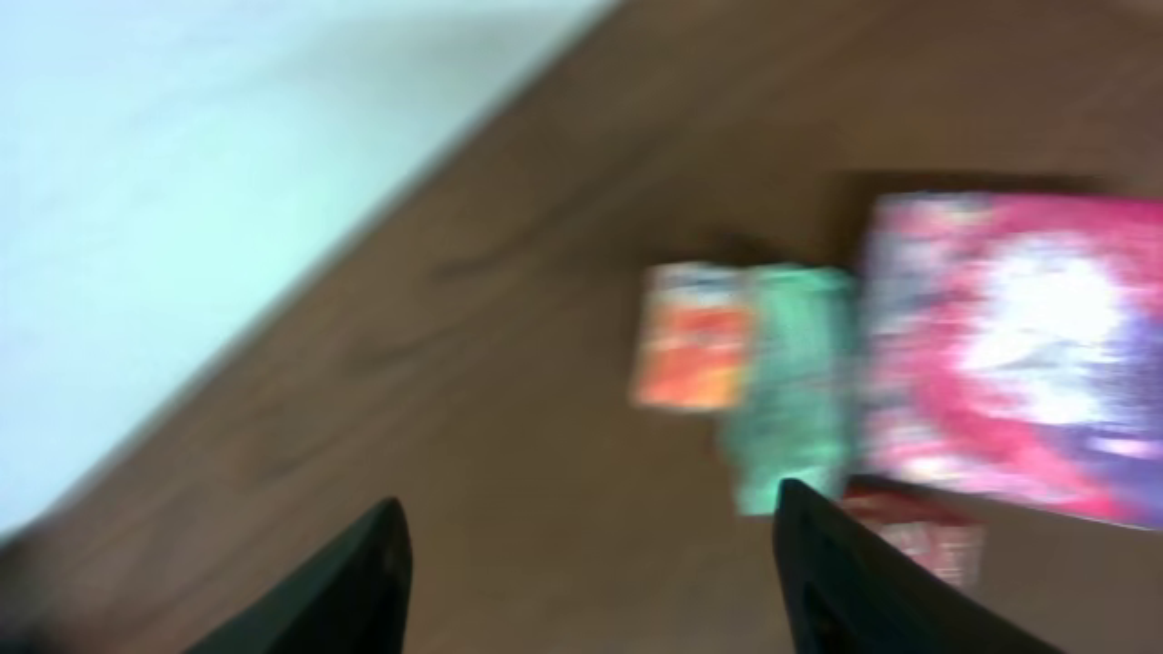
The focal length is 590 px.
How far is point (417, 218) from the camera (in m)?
0.400
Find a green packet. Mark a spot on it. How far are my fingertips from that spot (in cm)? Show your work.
Where the fingertips would meet: pixel (574, 540), depth ≈ 9.5 cm
Green packet: pixel (785, 438), depth ≈ 25.5 cm
Ahead = object depth − fingertip depth = 25.5 − 9.5 = 16.0 cm
Right of the fingertips ≈ 9.1 cm
Down from the fingertips ≈ 1.5 cm
Distance = √(ahead² + right² + down²) = √(16.0² + 9.1² + 1.5²) = 18.5 cm
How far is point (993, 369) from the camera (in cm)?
23.6
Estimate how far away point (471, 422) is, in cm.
34.9
